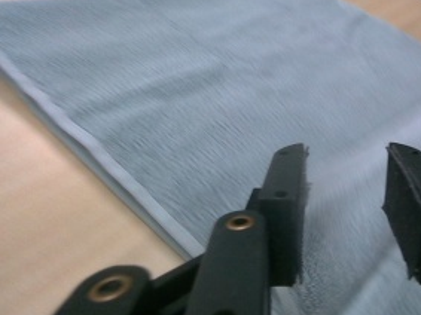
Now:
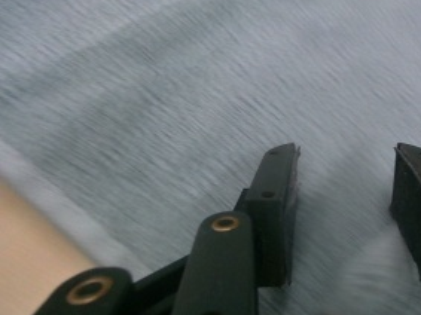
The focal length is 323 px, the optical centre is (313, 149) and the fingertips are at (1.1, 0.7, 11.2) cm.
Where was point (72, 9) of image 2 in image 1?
[126, 72]
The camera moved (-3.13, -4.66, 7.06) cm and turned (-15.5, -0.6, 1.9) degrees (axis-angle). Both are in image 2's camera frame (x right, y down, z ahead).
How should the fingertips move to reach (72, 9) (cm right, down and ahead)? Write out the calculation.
Match in image 1: (126, 72)
Lens distortion: small
With the camera's turn undone = (126, 72) rotated by (15.5, 0.6, -1.9) degrees = (106, -21)
Shift in x = 106 - 72 = 34 px
Pixels from centre = 106 - 313 = -207 px
Depth = (focal length · move right - pixels from centre · move ahead) / shift = (323 · (-3.13) - (-207) · 7.06) / 34 = (-1010.99 - (-1461.42)) / 34 = 450.43 / 34 = 13.2 cm
Right of the camera ≈ -10.0 cm
Down from the camera ≈ -5.8 cm
Offset = (right, down, depth) - fingertips = (-10.0, -5.8, 13.2) - (1.1, 0.7, 11.2) = (-11.1, -6.5, 2.0) cm
Is that point where the fingertips would close? no
